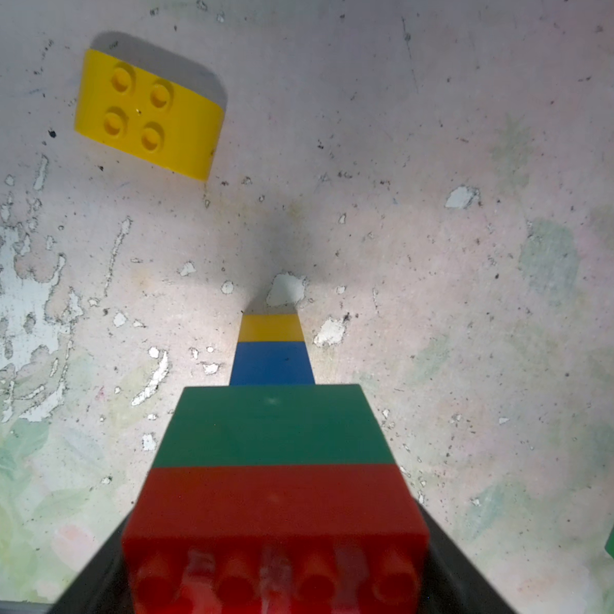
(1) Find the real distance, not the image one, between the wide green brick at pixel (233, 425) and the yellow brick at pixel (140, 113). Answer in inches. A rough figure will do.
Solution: Just about 5 in.
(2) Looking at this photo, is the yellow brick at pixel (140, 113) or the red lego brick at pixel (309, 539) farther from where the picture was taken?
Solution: The farther one is the yellow brick.
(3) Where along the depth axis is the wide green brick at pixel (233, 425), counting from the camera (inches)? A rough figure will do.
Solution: 4 in from the camera.
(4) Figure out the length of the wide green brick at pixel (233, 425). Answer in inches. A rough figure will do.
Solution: Best guess, 2 in.
